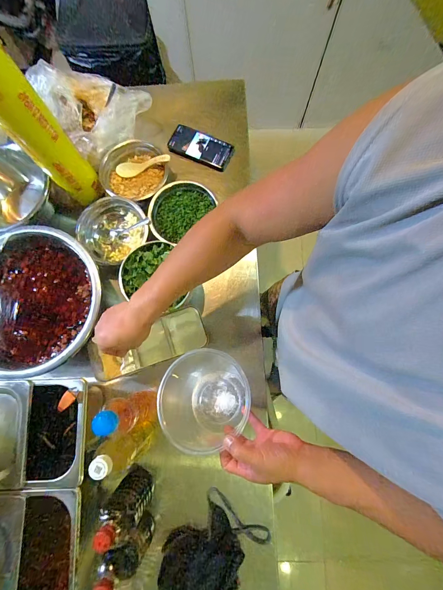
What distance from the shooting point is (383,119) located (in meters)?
0.218

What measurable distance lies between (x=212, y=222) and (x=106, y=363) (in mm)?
385

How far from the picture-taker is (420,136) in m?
0.200

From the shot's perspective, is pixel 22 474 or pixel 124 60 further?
pixel 124 60

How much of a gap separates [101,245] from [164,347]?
0.297m

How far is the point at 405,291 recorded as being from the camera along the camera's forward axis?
22.1 cm

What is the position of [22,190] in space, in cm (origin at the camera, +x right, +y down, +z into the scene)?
(-49.6, -26.0, 70.3)

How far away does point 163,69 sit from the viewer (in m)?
1.403

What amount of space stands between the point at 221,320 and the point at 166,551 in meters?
0.462

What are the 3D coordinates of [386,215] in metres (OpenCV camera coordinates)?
(0.129, -0.062, 0.220)

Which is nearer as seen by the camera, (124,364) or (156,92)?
(124,364)

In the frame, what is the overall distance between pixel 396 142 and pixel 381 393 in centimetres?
21.1

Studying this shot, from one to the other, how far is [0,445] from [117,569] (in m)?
0.305

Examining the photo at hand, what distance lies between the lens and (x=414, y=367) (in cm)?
22.0

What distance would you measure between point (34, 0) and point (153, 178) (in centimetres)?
197.8

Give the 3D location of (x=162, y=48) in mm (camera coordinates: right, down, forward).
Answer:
(-268, -1117, 1281)

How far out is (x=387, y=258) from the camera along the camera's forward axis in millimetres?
229

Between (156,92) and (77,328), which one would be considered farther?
(156,92)

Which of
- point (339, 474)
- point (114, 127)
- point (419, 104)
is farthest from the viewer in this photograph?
point (114, 127)

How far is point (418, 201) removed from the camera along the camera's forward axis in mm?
201

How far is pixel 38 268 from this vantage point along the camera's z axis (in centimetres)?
62.9

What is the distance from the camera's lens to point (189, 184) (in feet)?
2.168

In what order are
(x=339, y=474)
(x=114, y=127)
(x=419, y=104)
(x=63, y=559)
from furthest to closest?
(x=114, y=127) → (x=63, y=559) → (x=339, y=474) → (x=419, y=104)
